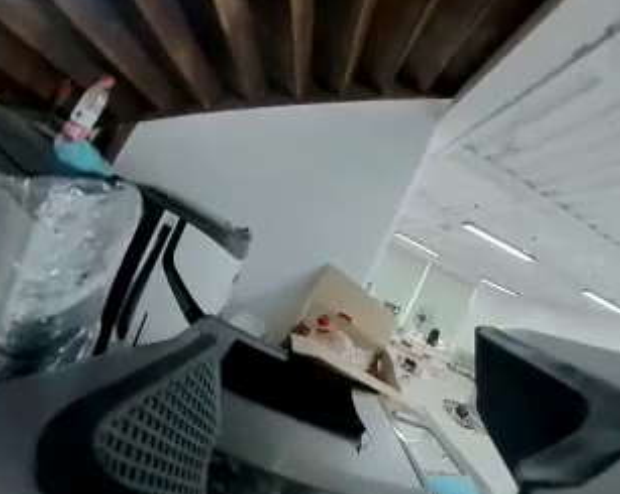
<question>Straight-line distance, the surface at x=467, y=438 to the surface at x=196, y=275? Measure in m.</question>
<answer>3.888 m</answer>
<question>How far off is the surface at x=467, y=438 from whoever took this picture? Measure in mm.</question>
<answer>3329 mm</answer>
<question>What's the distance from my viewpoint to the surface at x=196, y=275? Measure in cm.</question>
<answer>127.2 cm</answer>
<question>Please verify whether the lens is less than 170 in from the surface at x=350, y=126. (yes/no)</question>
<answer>yes</answer>
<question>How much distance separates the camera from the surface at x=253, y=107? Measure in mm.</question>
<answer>1697 mm</answer>
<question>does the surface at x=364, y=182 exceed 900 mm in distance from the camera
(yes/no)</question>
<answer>yes</answer>
